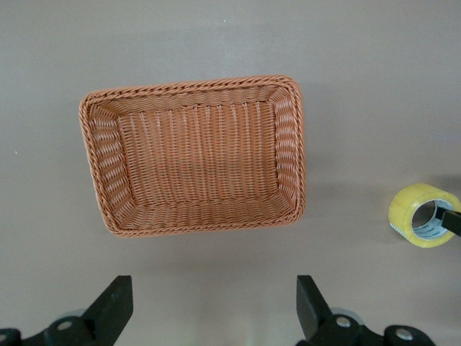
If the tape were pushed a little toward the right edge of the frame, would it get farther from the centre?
Yes.
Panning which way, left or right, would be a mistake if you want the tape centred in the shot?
Left.
